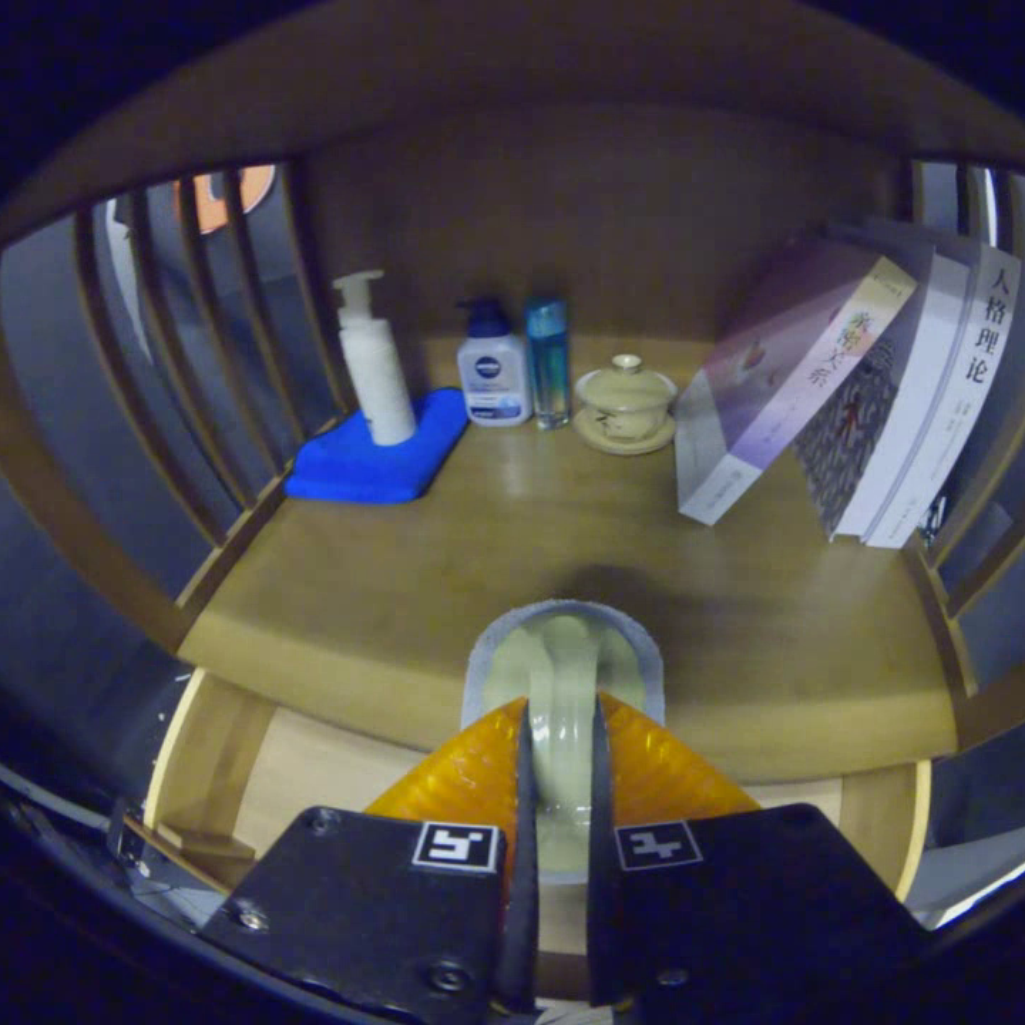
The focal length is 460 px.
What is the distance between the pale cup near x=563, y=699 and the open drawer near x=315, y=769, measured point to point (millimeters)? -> around 308 mm
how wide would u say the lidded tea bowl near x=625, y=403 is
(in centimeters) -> around 7 cm
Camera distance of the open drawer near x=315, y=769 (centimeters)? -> around 28 cm
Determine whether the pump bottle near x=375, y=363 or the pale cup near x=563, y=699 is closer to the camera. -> the pale cup
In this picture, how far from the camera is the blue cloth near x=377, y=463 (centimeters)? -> around 35 cm
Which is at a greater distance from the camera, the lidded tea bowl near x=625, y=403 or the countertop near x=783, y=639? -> the lidded tea bowl
